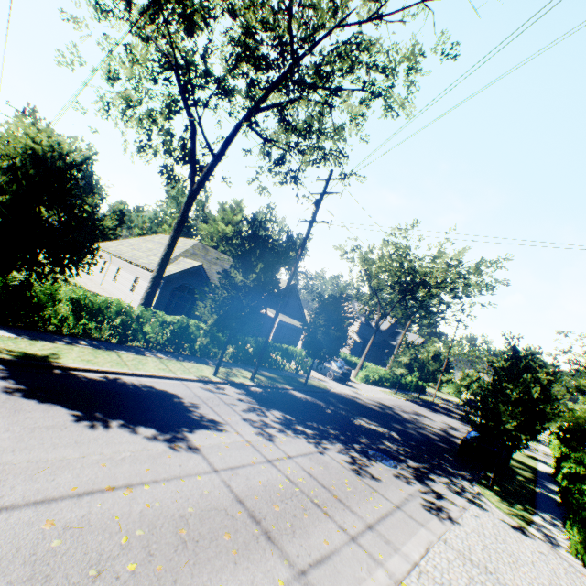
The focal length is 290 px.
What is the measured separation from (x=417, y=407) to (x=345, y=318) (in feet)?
54.0

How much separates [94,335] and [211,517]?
1063 centimetres

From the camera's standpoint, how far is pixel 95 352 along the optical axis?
10.8 metres

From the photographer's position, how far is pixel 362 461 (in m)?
10.2

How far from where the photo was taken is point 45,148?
7246 mm

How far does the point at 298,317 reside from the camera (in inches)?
1437

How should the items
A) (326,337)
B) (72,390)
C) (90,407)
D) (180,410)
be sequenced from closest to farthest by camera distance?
(90,407)
(72,390)
(180,410)
(326,337)

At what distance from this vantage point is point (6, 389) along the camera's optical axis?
6.70 meters

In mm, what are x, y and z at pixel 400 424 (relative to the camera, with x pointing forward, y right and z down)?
(18406, 6759, 8254)

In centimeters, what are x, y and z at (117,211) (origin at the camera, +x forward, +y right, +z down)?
(5922, -3544, -1656)

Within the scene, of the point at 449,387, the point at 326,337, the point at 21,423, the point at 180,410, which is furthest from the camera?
the point at 449,387

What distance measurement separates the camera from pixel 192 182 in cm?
1667

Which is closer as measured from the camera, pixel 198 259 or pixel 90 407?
pixel 90 407

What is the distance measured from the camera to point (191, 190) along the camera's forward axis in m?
16.6

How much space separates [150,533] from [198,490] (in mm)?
1366

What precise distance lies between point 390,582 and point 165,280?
21883mm

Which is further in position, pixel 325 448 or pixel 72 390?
pixel 325 448

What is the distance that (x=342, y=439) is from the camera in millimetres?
11680

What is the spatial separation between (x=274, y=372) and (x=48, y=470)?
14.8m

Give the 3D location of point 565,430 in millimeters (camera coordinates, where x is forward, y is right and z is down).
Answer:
(24328, 22618, 11442)

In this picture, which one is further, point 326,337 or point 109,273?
point 109,273

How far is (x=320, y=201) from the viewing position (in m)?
15.8

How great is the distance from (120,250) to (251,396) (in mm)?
26368
